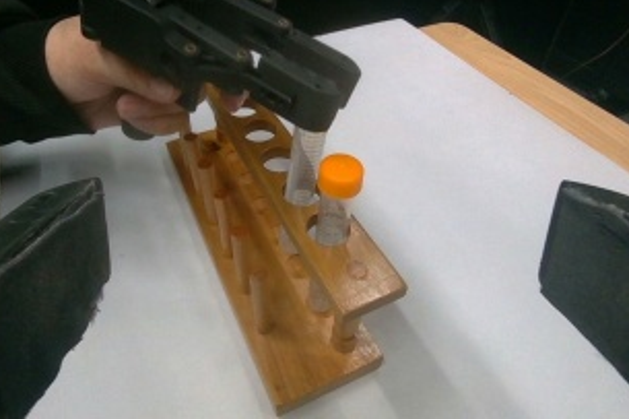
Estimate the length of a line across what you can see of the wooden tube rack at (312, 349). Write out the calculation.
Actual size ≈ 17.4 cm
Edges: (243, 116), (353, 379)
Apparent size = √((353 - 243)² + (379 - 116)²) = 285 px
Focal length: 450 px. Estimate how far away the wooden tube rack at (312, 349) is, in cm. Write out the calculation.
Distance = focal length × actual size / apparent size = 450 × 17.4 / 285 = 27.5 cm
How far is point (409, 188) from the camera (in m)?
0.375
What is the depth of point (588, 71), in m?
1.371
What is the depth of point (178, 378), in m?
0.261
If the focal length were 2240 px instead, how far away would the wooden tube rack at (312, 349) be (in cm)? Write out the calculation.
Distance = focal length × actual size / apparent size = 2240 × 17.4 / 285 = 136.8 cm
